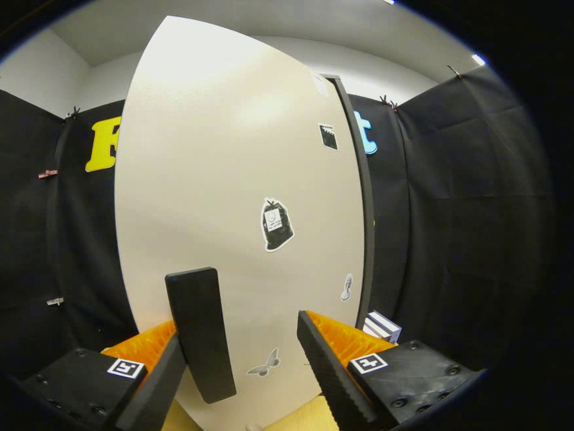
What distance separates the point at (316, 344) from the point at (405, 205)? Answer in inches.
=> 39.2in
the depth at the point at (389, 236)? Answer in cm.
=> 90.2cm
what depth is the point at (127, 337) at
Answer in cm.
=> 56.9cm
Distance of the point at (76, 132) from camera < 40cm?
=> No
